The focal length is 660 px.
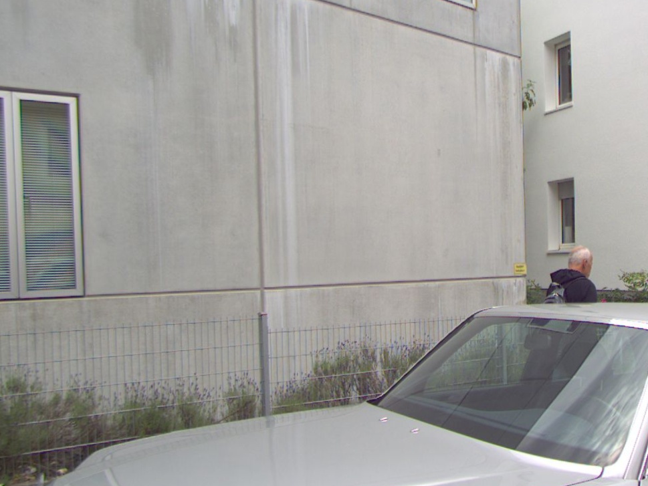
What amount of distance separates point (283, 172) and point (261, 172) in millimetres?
242

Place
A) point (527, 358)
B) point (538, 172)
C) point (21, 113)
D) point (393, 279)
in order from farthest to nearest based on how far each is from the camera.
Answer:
point (538, 172) > point (393, 279) > point (21, 113) > point (527, 358)

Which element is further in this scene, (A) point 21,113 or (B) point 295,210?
(B) point 295,210

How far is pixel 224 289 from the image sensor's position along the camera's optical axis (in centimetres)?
652

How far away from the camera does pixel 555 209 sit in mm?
15151

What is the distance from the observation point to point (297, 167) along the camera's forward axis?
22.6 feet

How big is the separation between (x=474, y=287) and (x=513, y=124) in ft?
7.57

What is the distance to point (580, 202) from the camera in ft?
45.7

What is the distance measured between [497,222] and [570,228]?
252 inches

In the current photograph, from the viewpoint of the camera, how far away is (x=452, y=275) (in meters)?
8.18

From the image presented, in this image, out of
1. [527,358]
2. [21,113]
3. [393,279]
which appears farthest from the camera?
[393,279]

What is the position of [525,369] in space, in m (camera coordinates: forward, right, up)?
(3.54, 1.13, -0.68)

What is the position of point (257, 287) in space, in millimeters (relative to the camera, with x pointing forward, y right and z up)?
(6638, -638, -432)

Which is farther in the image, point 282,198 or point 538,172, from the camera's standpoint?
point 538,172

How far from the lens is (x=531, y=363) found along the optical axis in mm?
3409

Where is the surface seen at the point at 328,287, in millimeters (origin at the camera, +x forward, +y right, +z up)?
(7076, 59, -458)

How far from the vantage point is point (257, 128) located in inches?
264

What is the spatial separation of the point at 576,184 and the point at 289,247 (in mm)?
9401

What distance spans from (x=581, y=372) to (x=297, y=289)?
3.87 metres

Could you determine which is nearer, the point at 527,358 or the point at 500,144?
the point at 527,358

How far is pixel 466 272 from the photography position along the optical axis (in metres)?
8.28

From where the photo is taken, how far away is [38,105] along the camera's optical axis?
19.7ft

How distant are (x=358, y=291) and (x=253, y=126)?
2.04 m
